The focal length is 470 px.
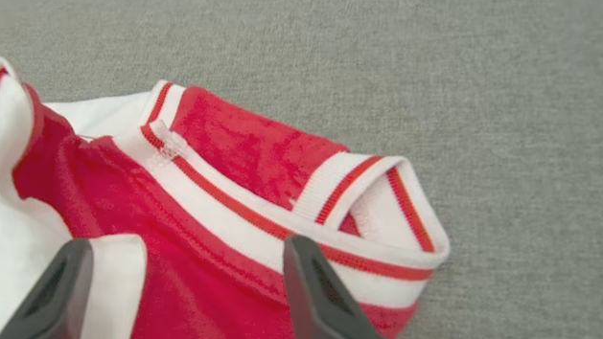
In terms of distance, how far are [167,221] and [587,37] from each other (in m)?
0.160

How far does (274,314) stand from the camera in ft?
0.414

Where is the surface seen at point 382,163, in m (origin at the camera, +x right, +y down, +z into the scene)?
(0.022, -0.002, 0.146)

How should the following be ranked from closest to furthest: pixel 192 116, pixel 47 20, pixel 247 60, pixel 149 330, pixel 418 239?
pixel 149 330 < pixel 418 239 < pixel 192 116 < pixel 247 60 < pixel 47 20

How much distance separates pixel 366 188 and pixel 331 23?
0.100m

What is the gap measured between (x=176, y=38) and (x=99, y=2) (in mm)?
78

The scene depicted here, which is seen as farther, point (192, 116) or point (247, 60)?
point (247, 60)

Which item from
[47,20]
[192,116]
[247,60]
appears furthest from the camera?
[47,20]

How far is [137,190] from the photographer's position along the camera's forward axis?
0.471ft

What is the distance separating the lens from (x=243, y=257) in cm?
13.1

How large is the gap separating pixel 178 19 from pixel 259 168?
0.397ft

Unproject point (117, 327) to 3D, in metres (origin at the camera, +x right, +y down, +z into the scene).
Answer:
(-0.044, 0.039, 0.108)

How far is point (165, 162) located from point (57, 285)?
0.239ft

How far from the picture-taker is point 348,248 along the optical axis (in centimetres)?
13.1

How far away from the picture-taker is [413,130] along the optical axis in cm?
17.5

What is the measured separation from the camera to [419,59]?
195 mm

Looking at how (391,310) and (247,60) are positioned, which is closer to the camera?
(391,310)

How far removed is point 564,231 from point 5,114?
152 millimetres

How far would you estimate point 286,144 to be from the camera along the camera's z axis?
6.07 inches

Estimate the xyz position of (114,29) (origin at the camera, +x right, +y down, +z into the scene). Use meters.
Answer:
(-0.097, -0.074, 0.236)

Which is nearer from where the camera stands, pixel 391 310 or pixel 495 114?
pixel 391 310

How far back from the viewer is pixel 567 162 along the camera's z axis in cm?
16.3

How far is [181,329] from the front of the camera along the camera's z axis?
12.1 cm
